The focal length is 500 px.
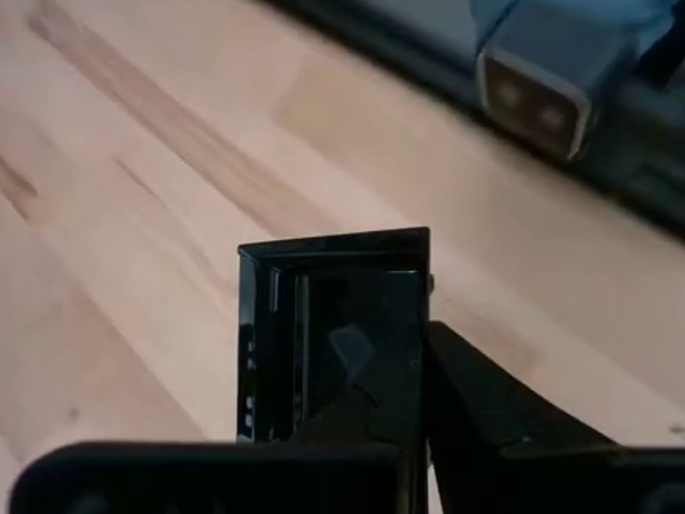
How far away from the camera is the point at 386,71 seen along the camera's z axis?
0.244 meters

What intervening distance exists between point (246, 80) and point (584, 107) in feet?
0.618

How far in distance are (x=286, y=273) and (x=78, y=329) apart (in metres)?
0.204

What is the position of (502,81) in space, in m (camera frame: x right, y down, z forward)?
(0.056, -0.061, 0.170)

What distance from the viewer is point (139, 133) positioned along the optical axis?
301 millimetres

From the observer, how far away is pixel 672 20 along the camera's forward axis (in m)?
0.160

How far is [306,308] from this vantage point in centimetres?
13.7

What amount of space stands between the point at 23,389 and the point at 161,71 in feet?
0.664

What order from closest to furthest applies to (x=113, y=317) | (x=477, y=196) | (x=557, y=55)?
(x=557, y=55) → (x=477, y=196) → (x=113, y=317)

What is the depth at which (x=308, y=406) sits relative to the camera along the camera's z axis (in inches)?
5.20

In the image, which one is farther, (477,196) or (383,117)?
(383,117)

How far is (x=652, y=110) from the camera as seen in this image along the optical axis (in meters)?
0.147

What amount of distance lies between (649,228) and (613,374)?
58mm

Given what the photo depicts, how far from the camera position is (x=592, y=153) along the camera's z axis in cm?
18.4

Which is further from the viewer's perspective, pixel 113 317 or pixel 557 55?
pixel 113 317

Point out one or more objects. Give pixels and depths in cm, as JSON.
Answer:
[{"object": "small glossy black square plate", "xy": [335, 335], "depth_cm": 13.3}]

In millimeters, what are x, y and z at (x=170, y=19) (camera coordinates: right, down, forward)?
(-106, -147, 313)

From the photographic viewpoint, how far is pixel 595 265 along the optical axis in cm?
18.8
